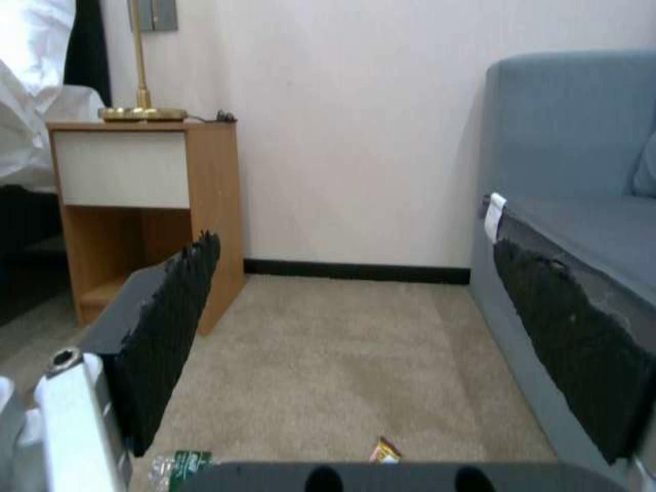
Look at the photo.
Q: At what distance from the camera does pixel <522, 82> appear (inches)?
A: 36.8 in.
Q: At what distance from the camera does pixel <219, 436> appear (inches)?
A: 25.6 in.
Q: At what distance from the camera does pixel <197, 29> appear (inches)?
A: 46.4 in.
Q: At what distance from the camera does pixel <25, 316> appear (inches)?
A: 40.5 in.
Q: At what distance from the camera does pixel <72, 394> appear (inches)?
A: 2.5 in.
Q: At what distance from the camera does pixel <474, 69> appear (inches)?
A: 43.0 in.
